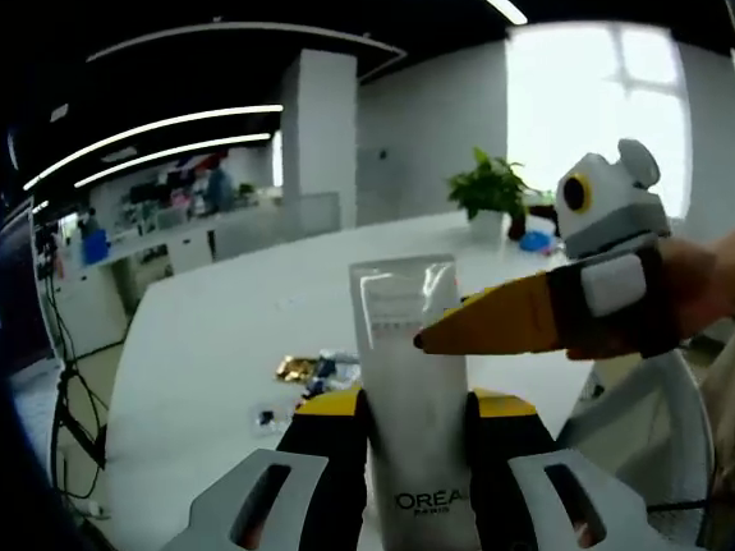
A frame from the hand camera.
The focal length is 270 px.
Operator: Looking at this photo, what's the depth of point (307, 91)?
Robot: It's 227.4 centimeters away.
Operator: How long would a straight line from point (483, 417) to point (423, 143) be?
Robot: Best guess: 315.4 centimeters.
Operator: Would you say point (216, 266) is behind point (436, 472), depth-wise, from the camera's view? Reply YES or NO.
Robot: YES
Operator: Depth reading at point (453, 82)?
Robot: Depth: 224.3 centimeters.
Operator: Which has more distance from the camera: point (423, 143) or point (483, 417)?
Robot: Looks like point (423, 143).
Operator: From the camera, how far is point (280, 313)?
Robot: Its depth is about 59.4 centimeters.
